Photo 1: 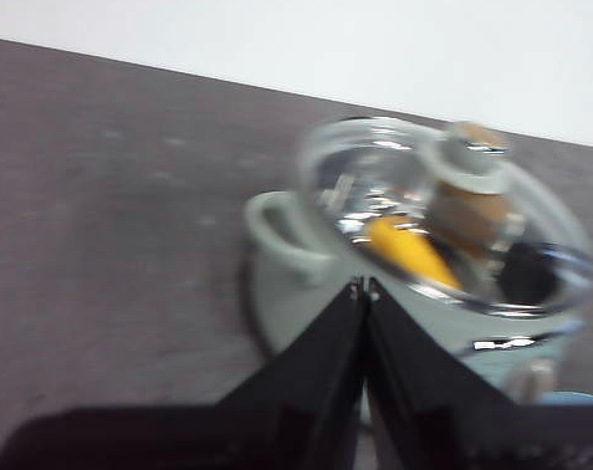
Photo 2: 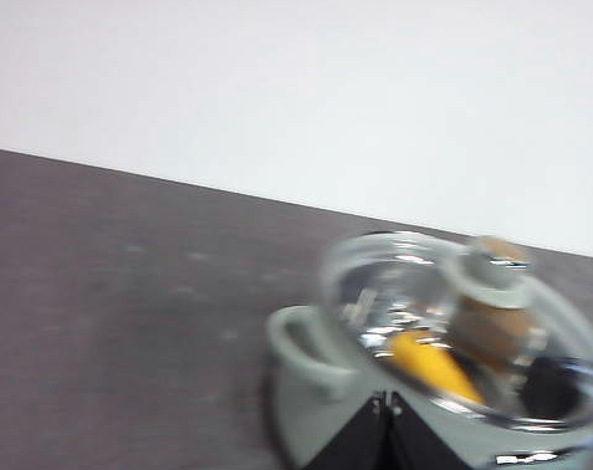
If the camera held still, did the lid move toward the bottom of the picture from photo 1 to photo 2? yes
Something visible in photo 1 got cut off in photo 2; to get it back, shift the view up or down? down
